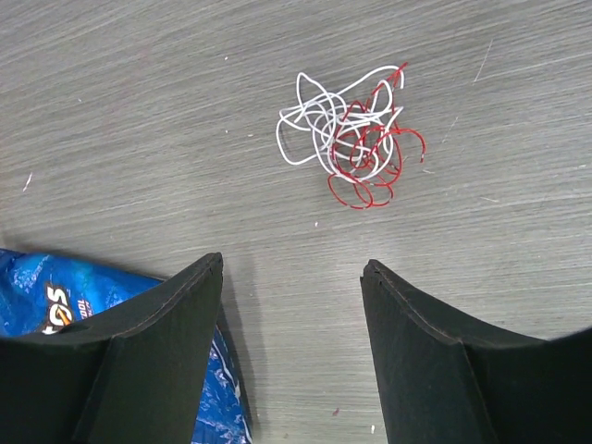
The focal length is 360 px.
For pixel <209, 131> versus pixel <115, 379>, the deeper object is pixel <209, 131>.
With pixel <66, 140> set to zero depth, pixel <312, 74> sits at -7.4cm.
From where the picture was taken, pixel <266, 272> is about 32.0cm away.
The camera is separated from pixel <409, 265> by 28.5cm.
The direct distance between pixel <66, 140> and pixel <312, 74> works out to 25.0cm.
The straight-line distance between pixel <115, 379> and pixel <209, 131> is 26.8cm.
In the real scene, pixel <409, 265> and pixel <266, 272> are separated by 12.1cm, point to point.
